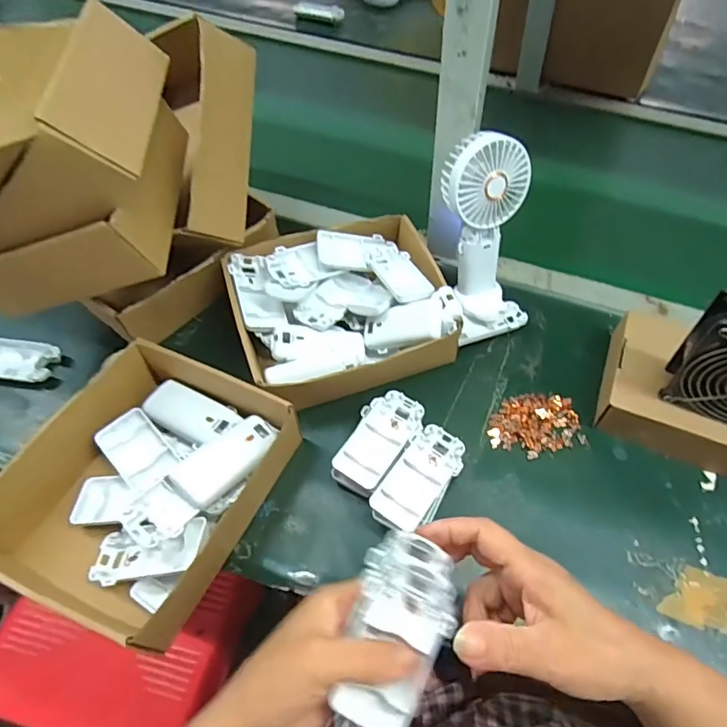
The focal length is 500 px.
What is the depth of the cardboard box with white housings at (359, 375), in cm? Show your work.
Opposite edges: (239, 341), (446, 281)
Physical size ~ 23.0 cm
Size in the image = sqrt((446 - 239)**2 + (341 - 281)**2) = 216 px
Distance from the camera = focal length * physical size / size in the image = 500 * 23.0 / 216 = 53.2 cm
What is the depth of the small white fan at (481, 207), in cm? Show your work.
Opposite edges: (485, 131), (485, 339)
Physical size ~ 22.0 cm
Size in the image = 339 - 131 = 208 px
Distance from the camera = focal length * physical size / size in the image = 500 * 22.0 / 208 = 52.9 cm
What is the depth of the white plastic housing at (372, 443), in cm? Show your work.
Opposite edges: (408, 397), (340, 484)
Physical size ~ 10.4 cm
Size in the image = sqrt((408 - 340)**2 + (484 - 397)**2) = 110 px
Distance from the camera = focal length * physical size / size in the image = 500 * 10.4 / 110 = 47.3 cm
